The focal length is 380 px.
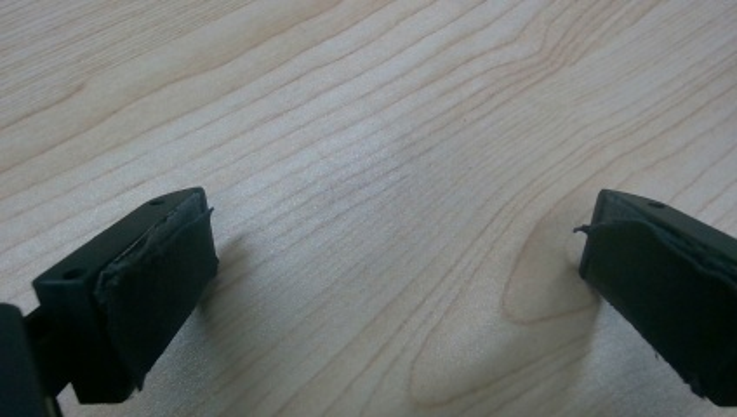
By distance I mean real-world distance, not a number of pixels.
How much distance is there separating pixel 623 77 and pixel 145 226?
0.14m

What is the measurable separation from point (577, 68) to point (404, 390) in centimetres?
11.5

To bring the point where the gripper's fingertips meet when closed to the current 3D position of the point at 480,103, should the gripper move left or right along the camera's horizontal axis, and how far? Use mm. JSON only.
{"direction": "right", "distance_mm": 26}

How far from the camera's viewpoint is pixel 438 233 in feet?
0.34

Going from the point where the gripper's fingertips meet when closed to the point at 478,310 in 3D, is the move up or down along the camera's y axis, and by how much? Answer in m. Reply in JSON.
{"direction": "down", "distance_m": 0.024}

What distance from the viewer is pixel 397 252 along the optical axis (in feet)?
0.34

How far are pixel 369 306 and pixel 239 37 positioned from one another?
9.9 cm

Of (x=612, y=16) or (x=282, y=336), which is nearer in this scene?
(x=282, y=336)

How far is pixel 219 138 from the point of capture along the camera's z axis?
114mm

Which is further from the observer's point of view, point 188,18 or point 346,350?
point 188,18

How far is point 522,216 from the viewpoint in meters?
0.11

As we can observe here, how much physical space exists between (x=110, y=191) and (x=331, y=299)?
0.07 meters

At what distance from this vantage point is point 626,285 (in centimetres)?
7.5

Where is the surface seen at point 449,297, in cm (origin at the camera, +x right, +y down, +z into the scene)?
(2.1, 2.3, 9.8)

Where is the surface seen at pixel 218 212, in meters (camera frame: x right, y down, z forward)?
(-0.042, 0.001, 0.106)

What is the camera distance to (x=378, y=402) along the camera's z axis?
89 mm

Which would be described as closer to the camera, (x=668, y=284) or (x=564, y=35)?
(x=668, y=284)

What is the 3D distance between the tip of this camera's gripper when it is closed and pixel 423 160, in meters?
0.02

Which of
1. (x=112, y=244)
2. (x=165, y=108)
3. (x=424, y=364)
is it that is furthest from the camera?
(x=165, y=108)

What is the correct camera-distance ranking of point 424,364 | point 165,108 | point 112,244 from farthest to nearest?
point 165,108
point 424,364
point 112,244

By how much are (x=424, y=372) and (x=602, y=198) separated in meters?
0.06

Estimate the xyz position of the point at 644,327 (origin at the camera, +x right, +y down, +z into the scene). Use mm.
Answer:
(53, 23, 72)

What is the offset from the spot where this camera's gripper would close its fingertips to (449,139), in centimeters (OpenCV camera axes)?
(1.5, -2.3, 0.3)

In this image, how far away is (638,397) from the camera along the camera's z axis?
91 mm

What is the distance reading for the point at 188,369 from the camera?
91 mm

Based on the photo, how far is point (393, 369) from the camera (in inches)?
3.63

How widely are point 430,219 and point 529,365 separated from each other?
0.145ft
